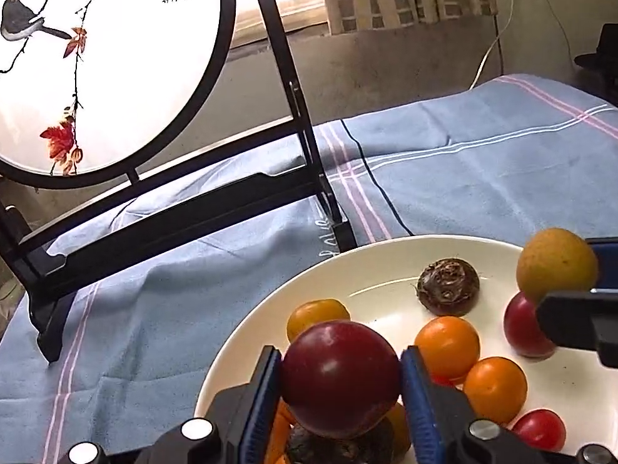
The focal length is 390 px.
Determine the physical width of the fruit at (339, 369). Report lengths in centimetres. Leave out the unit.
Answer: 3.5
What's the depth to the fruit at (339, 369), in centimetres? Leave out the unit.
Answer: 10.3
